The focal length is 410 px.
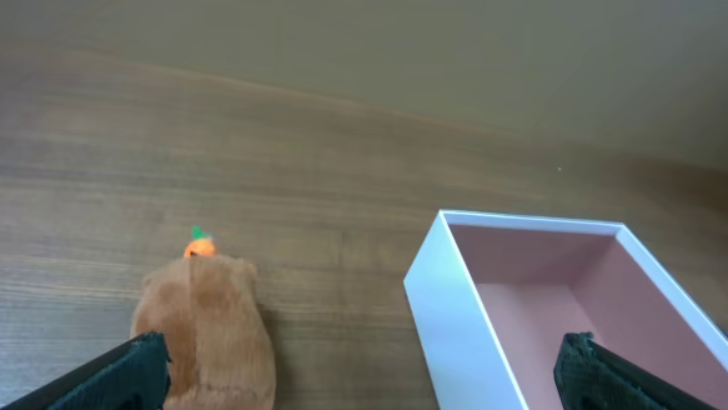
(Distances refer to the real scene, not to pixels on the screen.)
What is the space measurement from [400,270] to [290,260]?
102 millimetres

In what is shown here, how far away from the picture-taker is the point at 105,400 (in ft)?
0.24

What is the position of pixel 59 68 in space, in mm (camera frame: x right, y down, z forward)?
(-365, -163, 481)

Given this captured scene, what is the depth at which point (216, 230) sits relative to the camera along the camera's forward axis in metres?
0.36

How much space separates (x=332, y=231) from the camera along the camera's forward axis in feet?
1.29

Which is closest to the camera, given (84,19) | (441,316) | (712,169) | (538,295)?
(441,316)

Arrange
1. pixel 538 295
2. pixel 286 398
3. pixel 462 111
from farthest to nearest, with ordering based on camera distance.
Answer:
pixel 462 111 > pixel 538 295 > pixel 286 398

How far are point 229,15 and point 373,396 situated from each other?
1.559 feet

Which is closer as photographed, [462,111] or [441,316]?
[441,316]

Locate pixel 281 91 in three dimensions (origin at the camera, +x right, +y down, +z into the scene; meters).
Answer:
(-0.116, -0.159, 0.571)

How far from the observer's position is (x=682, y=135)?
71.0cm

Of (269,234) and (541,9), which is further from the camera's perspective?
(541,9)

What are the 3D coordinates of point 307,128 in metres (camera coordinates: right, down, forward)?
(-0.072, -0.098, 0.519)

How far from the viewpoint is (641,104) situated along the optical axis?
2.158 ft

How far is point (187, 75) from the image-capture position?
0.54 meters

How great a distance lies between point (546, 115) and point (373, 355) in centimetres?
52.2

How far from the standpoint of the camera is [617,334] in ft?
1.18

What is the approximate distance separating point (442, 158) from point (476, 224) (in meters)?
0.24

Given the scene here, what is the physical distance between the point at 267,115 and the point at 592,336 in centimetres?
43.3

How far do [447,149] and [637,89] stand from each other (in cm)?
34.2

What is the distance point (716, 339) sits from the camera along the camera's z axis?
28.5 cm

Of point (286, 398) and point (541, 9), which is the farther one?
point (541, 9)

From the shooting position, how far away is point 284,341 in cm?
29.6
